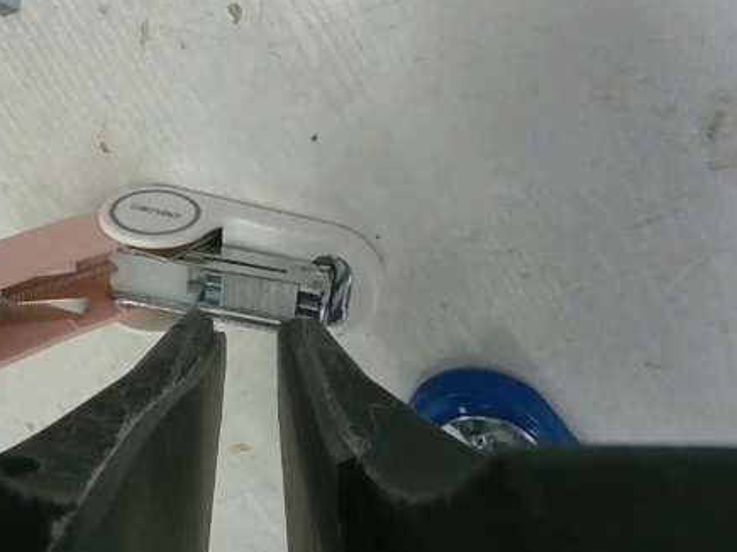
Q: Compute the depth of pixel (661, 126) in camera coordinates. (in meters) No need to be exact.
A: 0.15 meters.
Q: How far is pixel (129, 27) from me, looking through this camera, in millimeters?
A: 157 millimeters.
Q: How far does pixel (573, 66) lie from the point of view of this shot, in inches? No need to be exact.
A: 6 inches.
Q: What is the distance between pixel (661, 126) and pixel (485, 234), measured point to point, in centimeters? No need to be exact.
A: 4 centimeters.
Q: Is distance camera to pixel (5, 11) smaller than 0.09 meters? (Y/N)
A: N.
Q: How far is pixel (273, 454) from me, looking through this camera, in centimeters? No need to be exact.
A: 22 centimeters.
